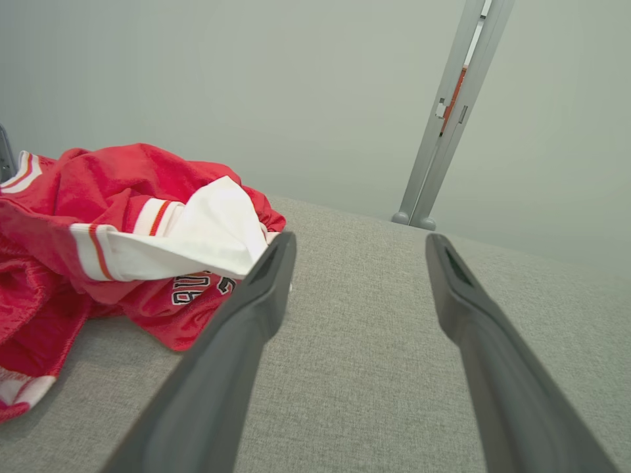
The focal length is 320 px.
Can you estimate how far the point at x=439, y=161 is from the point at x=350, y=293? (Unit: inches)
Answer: 18.9 inches
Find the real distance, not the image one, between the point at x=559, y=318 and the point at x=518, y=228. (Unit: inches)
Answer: 18.2 inches
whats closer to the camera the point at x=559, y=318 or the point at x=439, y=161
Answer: the point at x=559, y=318
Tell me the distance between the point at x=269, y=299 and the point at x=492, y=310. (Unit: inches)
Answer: 2.1 inches
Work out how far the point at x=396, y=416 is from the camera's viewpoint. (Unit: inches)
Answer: 8.1 inches
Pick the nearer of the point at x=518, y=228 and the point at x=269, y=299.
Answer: the point at x=269, y=299
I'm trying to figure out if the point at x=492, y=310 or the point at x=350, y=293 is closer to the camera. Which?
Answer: the point at x=492, y=310
